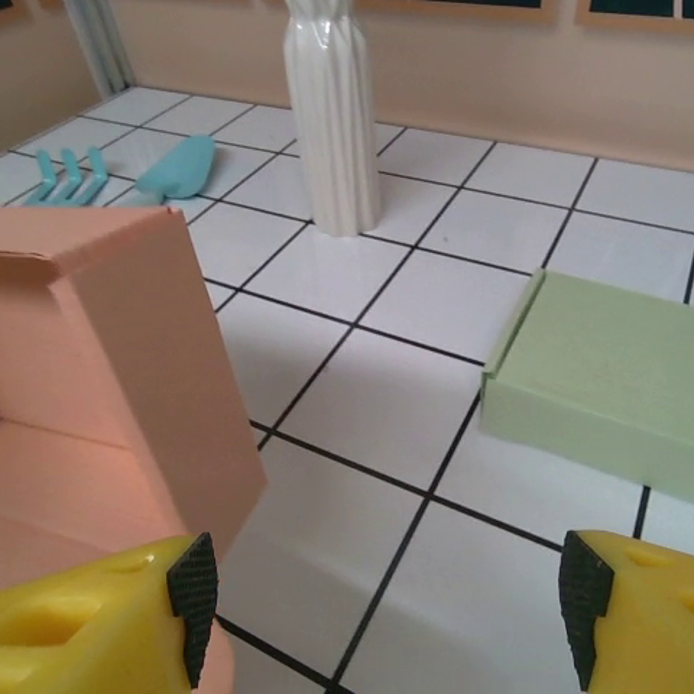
Swinging the camera right or left would put the green box at pixel 687,401 closer to the centre of view. Which is it?
right
If this photo were printed on thin paper and viewed from the printed side, on which side would the green box at pixel 687,401 be: right or left?
right
